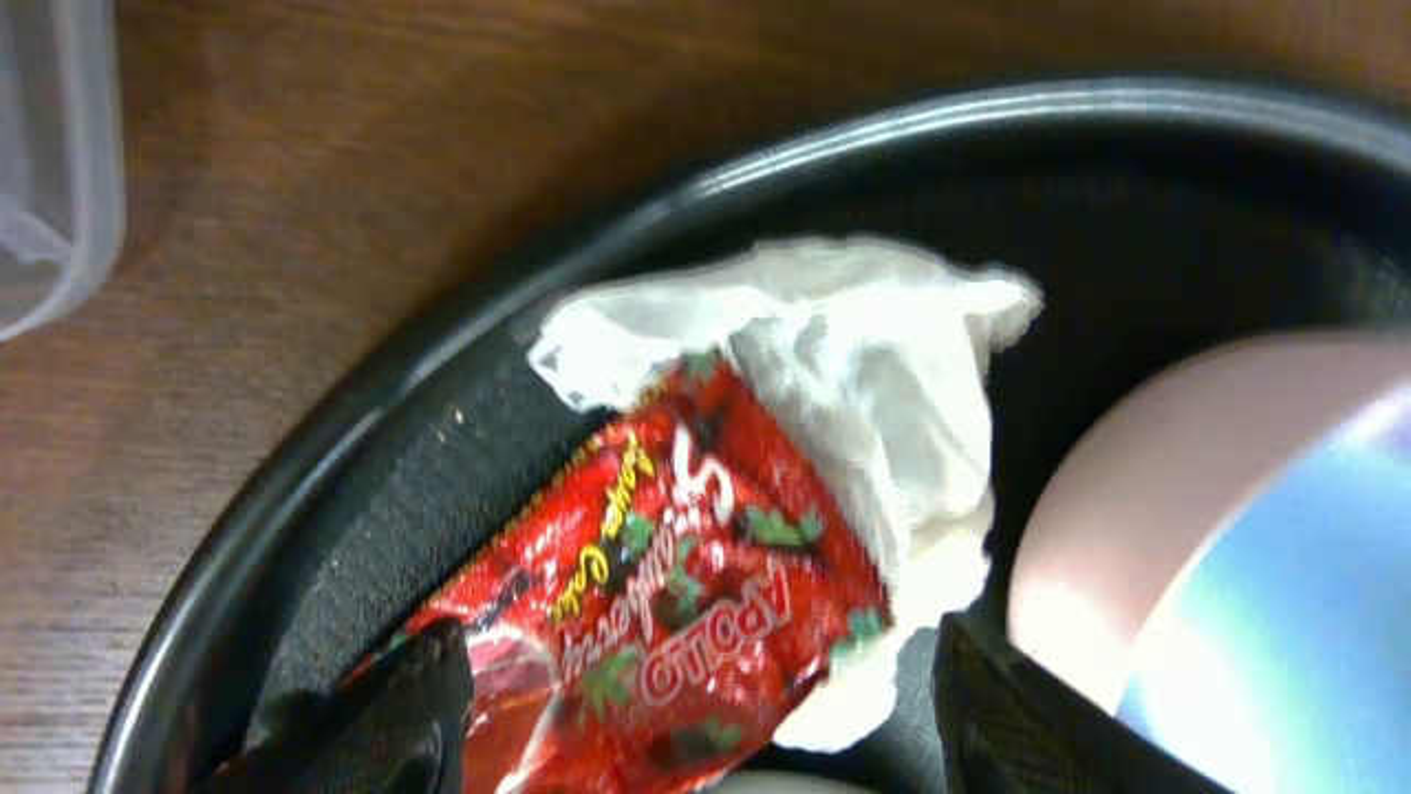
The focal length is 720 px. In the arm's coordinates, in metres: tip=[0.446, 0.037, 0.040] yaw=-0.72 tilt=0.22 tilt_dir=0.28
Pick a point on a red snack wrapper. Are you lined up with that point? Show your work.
Red snack wrapper: at (664, 598)
Going straight down, the gripper lands at: (684, 561)
Offset right in the image ≈ -0.003 m
Offset up in the image ≈ -0.008 m
Image right, in the arm's axes = (cos(yaw), sin(yaw)) = (cos(-0.72), sin(-0.72)) = (0.752, -0.659)
Image up, in the arm's axes = (-sin(yaw), cos(yaw)) = (0.659, 0.752)
Move = offset right × image right + offset up × image up = -0.003 × (0.752, -0.659) + (-0.008) × (0.659, 0.752) = (-0.008, -0.004) m
Goal = tip + move = (0.446, 0.037) + (-0.008, -0.004) = (0.438, 0.033) m
Length of the move = √((-0.008)² + (-0.004)²) = 0.009 m
Lined up (within 0.02 m)? 0.009 < 0.02, so yes
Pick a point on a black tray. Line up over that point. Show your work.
Black tray: at (1193, 201)
Going straight down, the gripper lands at: (684, 561)
Offset right in the image ≈ 0.097 m
Offset up in the image ≈ 0.059 m
Image right, in the arm's axes = (cos(yaw), sin(yaw)) = (cos(-0.72), sin(-0.72)) = (0.752, -0.659)
Image up, in the arm's axes = (-sin(yaw), cos(yaw)) = (0.659, 0.752)
Move = offset right × image right + offset up × image up = 0.097 × (0.752, -0.659) + 0.059 × (0.659, 0.752) = (0.112, -0.020) m
Goal = tip + move = (0.446, 0.037) + (0.112, -0.020) = (0.558, 0.017) m
Length of the move = √(0.112² + (-0.020)²) = 0.114 m
Lined up already (within 0.02 m)? 0.114 ≥ 0.02, so no
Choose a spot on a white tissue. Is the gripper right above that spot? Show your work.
White tissue: at (854, 327)
Going straight down, the gripper lands at: (684, 561)
Offset right in the image ≈ 0.027 m
Offset up in the image ≈ 0.039 m
Image right, in the arm's axes = (cos(yaw), sin(yaw)) = (cos(-0.72), sin(-0.72)) = (0.752, -0.659)
Image up, in the arm's axes = (-sin(yaw), cos(yaw)) = (0.659, 0.752)
Move = offset right × image right + offset up × image up = 0.027 × (0.752, -0.659) + 0.039 × (0.659, 0.752) = (0.046, 0.012) m
Goal = tip + move = (0.446, 0.037) + (0.046, 0.012) = (0.492, 0.049) m
Length of the move = √(0.046² + 0.012²) = 0.048 m
Lined up (within 0.02 m)? 0.048 ≥ 0.02, so no
